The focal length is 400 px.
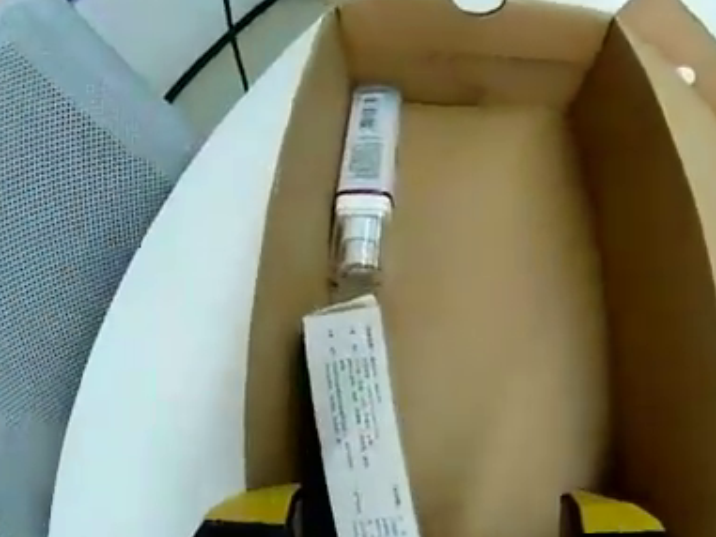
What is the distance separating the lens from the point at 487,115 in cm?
23.2

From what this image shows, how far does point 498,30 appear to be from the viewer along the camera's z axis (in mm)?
178

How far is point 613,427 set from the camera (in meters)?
0.154

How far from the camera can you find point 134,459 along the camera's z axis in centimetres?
19.2

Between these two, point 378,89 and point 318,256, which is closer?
point 318,256

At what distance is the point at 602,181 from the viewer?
0.184m

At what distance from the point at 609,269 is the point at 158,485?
0.911 feet

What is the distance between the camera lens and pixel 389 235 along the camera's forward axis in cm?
20.9

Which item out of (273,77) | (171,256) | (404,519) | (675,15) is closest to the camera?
(404,519)

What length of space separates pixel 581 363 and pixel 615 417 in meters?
0.034

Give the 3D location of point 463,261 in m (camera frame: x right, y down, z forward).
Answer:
(0.054, -0.004, 0.199)

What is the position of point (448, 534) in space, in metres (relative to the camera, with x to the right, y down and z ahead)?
(0.037, 0.123, 0.151)

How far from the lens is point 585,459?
6.02 inches

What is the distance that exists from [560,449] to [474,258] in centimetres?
10.7

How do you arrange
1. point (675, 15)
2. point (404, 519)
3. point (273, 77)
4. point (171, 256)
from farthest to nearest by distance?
point (273, 77)
point (171, 256)
point (675, 15)
point (404, 519)

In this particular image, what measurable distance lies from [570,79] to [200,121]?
1512 mm

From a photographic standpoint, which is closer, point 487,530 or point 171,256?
point 487,530

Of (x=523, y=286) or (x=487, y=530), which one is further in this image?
(x=523, y=286)

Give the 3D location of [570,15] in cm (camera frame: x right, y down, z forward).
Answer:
(10.2, -13.9, 15.7)

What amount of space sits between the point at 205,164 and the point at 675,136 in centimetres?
27.4

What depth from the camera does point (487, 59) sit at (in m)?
0.198

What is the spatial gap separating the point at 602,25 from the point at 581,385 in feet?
0.642

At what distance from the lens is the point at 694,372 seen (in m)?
0.102
